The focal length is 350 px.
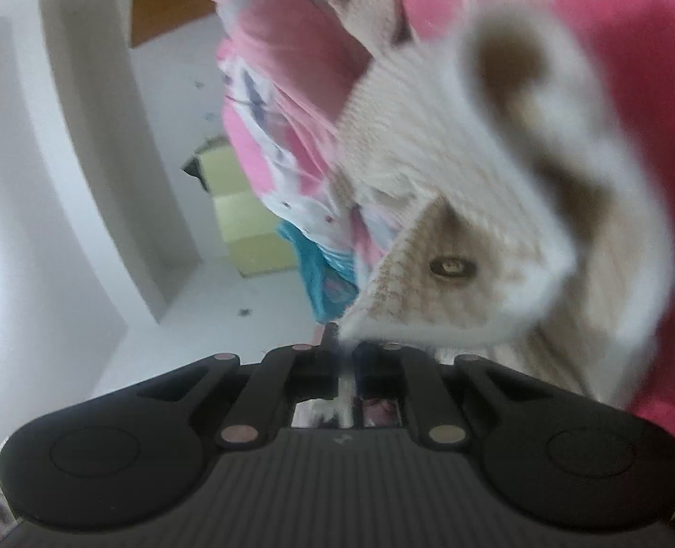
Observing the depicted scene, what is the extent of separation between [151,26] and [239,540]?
113.88 inches

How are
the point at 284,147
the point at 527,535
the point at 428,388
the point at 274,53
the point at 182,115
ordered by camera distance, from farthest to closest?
the point at 182,115 → the point at 284,147 → the point at 274,53 → the point at 428,388 → the point at 527,535

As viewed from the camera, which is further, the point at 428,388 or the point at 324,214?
the point at 324,214

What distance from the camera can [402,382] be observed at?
84mm

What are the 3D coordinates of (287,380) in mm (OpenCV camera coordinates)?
(-12, 25, 81)

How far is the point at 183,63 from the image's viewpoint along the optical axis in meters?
2.165

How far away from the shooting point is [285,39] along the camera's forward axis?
47.3 centimetres

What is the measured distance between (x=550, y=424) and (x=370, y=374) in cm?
4.8

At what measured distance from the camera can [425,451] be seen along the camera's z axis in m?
0.056

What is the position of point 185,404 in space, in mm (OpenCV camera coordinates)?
(-32, 28, 66)

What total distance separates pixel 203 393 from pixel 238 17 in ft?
2.161

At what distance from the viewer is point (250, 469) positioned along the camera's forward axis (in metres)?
0.051

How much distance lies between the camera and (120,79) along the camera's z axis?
214.1 cm

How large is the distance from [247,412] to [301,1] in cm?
62.7

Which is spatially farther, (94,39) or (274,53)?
(94,39)

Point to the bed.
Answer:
(644, 100)

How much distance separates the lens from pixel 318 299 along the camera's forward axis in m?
1.115

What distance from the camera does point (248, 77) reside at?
2.313ft
